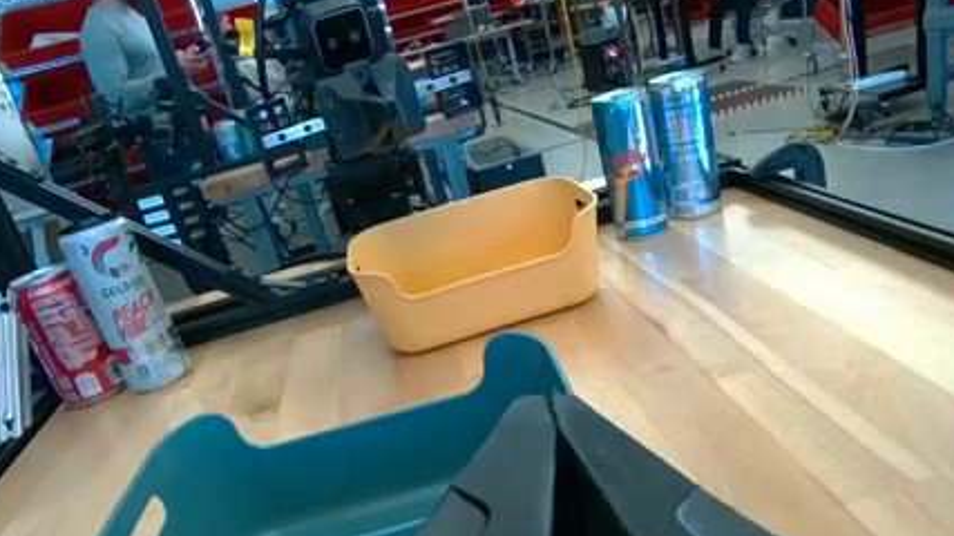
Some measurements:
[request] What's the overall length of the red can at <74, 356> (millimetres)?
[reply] 127 mm
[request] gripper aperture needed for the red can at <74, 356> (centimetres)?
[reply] 6.1 cm
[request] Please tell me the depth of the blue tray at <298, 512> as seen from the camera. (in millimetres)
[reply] 412 mm
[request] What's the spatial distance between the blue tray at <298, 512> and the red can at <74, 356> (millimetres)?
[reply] 361 mm
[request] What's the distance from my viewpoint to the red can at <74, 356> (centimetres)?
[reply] 64.7 cm
